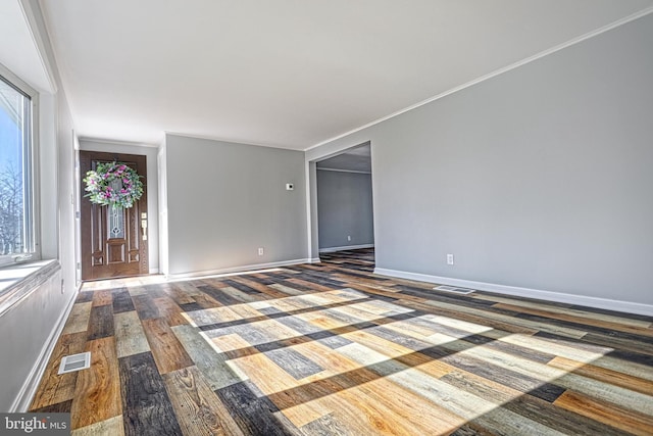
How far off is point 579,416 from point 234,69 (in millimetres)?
3386

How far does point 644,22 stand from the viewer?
2396mm

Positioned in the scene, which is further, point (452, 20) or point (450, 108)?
point (450, 108)

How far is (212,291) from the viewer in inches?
154

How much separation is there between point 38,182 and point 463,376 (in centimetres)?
319

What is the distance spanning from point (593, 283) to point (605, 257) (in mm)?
245

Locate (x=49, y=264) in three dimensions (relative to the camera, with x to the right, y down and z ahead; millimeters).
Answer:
(-1866, 316, 2143)

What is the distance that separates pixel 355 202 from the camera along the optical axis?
30.1 ft

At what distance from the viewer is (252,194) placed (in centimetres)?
573

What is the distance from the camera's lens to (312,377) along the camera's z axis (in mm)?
1697

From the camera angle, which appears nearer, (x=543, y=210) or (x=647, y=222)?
(x=647, y=222)

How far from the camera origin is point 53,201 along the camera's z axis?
248 centimetres

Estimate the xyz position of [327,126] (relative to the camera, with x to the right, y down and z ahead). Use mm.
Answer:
(8, -1419, 4914)

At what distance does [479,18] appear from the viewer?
7.78 feet

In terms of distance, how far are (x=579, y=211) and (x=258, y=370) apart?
2888mm

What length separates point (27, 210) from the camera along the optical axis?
227 cm

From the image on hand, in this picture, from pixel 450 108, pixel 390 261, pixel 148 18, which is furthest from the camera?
pixel 390 261

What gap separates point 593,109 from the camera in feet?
8.73

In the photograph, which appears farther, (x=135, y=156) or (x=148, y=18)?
(x=135, y=156)

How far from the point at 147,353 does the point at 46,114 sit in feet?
6.69

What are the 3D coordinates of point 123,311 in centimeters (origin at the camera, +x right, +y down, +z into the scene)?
(-200, 93, 313)

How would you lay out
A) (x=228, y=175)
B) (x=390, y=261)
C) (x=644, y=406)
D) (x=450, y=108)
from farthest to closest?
(x=228, y=175), (x=390, y=261), (x=450, y=108), (x=644, y=406)

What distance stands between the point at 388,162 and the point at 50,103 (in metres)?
3.70
